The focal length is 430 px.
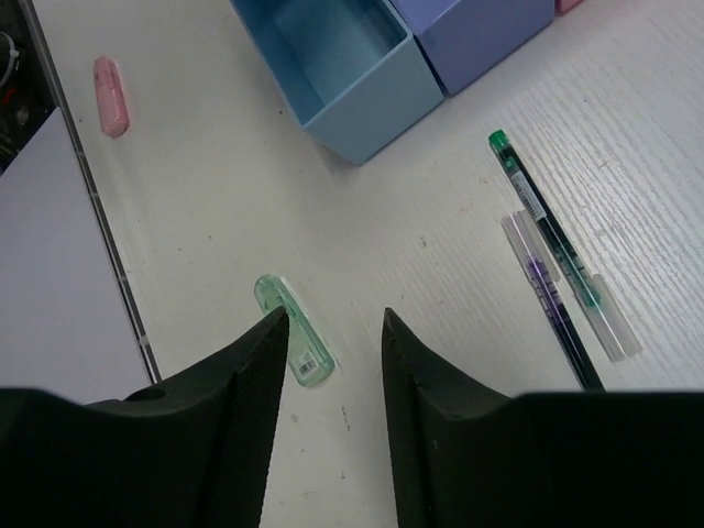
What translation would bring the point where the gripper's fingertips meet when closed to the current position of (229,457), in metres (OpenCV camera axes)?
(-0.017, 0.018, -0.070)

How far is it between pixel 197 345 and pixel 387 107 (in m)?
0.233

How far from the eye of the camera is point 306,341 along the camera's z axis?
28.9 centimetres

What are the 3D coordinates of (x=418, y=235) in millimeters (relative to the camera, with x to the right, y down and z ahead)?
(42, -22, 272)

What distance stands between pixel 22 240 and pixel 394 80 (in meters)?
0.454

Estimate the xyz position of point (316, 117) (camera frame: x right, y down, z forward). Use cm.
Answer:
(-1.9, -8.1, 22.7)

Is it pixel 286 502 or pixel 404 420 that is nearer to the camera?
pixel 404 420

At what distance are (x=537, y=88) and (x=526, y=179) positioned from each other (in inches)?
2.22

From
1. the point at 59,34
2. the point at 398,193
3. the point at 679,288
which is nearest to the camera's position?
the point at 679,288

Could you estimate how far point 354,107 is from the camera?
233mm

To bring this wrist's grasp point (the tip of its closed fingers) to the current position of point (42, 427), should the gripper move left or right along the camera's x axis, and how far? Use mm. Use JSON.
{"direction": "left", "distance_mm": 20}

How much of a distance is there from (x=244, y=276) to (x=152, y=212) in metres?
0.122

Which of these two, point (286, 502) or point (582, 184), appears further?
point (286, 502)

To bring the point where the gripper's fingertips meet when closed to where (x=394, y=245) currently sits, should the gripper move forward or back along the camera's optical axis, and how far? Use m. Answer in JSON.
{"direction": "forward", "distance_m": 0.129}

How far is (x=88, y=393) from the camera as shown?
0.394 m

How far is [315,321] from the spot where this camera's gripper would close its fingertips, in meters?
0.152

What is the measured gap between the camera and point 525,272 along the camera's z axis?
24.3cm

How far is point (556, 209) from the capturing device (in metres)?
0.239

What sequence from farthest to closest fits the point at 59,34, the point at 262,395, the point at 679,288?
the point at 59,34, the point at 679,288, the point at 262,395

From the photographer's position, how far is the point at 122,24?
42.2cm

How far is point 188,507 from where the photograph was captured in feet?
0.217

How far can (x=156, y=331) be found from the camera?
1.200 feet

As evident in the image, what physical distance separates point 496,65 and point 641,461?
276 mm

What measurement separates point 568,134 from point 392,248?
0.120 metres

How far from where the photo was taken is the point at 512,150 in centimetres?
24.6

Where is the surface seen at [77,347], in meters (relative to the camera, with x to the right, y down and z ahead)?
(-0.262, 0.073, 0.406)

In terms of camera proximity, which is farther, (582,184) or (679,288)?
(582,184)
